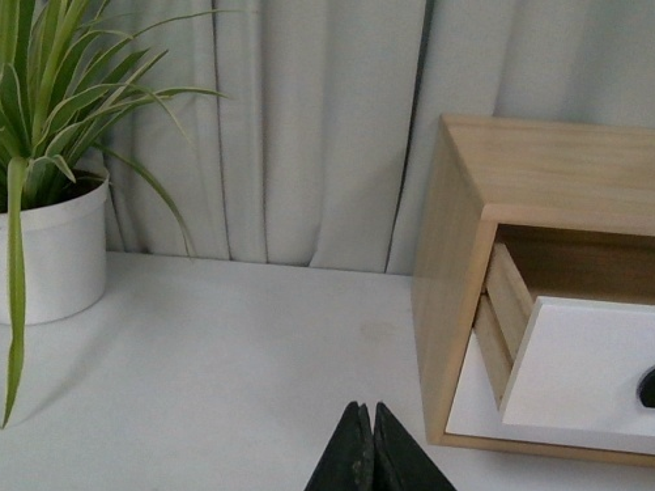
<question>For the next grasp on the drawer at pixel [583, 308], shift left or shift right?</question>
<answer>right</answer>
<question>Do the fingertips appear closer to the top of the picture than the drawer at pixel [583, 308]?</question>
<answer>no</answer>
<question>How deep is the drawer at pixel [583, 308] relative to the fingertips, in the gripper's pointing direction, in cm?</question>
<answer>13.2 centimeters</answer>
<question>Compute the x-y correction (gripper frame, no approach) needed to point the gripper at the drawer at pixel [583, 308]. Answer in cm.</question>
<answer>right by 11.6 centimeters / down by 4.4 centimeters</answer>
